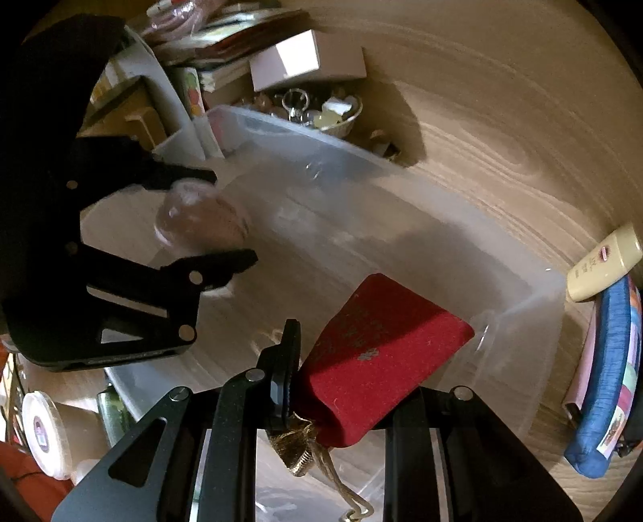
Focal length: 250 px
Work out how far the red velvet pouch at (378, 349) is from the camera's viewpoint. 8 centimetres
Please determine how far apart the red velvet pouch at (378, 349) and the point at (391, 105) are. 22 centimetres
The point at (166, 168): how much farther than the point at (513, 239)? 4 centimetres
Which sits closer to the camera, the point at (458, 359) or the point at (358, 249), in this frame? The point at (458, 359)
Depth of the point at (120, 215) from the viewer? 21 centimetres
Tell me the distance from the viewpoint to the point at (391, 105). 19 centimetres
